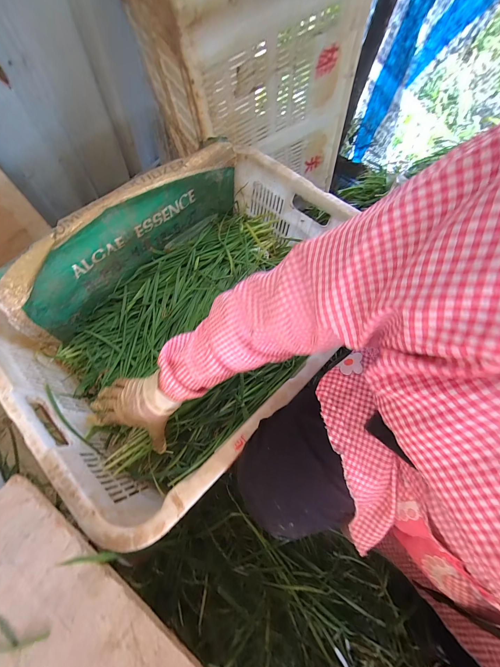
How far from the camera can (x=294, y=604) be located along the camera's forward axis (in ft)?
1.406

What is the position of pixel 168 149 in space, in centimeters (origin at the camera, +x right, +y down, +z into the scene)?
(-30.1, -65.9, 93.6)

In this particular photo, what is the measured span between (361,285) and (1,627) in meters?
0.471

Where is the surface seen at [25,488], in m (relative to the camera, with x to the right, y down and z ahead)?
(-0.267, 0.183, 0.288)

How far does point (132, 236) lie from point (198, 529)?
0.602 m

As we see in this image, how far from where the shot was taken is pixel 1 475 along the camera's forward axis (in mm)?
605

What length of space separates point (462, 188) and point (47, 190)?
0.996m

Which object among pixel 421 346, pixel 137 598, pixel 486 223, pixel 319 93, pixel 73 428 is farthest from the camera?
pixel 319 93

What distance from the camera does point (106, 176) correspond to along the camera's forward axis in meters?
0.902

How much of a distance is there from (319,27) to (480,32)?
38.9cm

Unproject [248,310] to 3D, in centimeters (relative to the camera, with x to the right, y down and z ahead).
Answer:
(-0.4, -2.5, 29.5)

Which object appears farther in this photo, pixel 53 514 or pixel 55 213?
pixel 55 213

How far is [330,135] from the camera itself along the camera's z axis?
72.7 cm

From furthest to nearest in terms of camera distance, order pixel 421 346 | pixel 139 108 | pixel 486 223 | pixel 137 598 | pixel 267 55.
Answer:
1. pixel 139 108
2. pixel 267 55
3. pixel 137 598
4. pixel 421 346
5. pixel 486 223

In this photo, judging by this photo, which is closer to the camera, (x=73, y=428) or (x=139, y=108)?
(x=73, y=428)

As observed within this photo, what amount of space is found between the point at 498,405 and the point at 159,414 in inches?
14.34

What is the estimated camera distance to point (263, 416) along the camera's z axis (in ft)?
1.193

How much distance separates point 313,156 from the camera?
76.8 cm

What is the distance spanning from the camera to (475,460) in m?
0.170

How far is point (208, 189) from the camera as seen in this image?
0.593 m

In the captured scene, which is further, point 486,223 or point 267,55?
point 267,55

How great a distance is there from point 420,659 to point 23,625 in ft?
2.222

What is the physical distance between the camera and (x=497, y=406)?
154 mm
